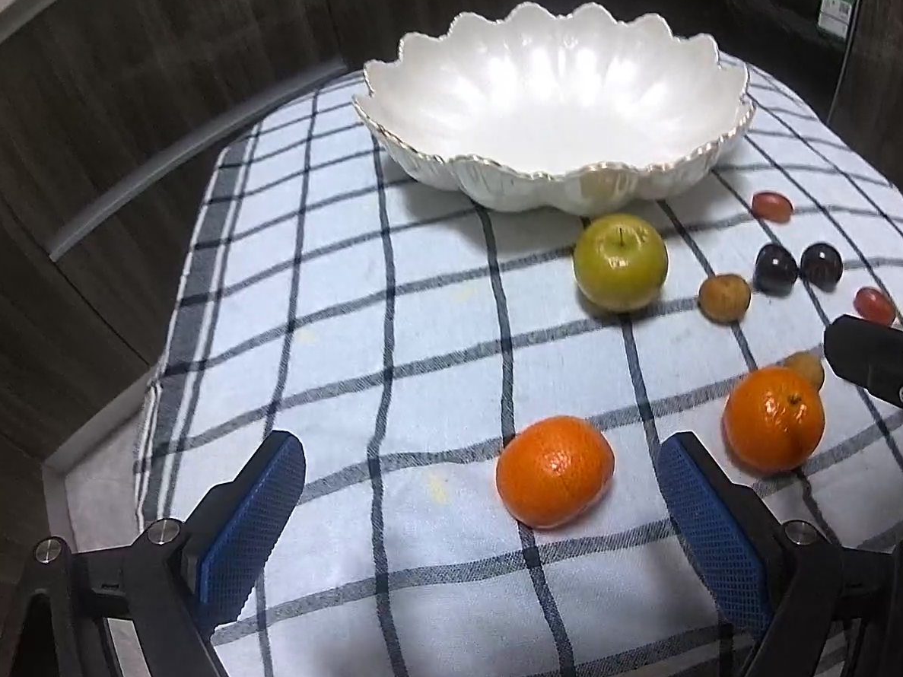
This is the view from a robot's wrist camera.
In the real world, how wide is the green apple?
[A] 4.5 cm
[B] 7.7 cm
-> [A] 4.5 cm
From this vantage point, how far off is the white scalloped bowl?
[A] 75.6 cm
[B] 159.5 cm
[C] 17.0 cm
[D] 35.8 cm
-> [D] 35.8 cm
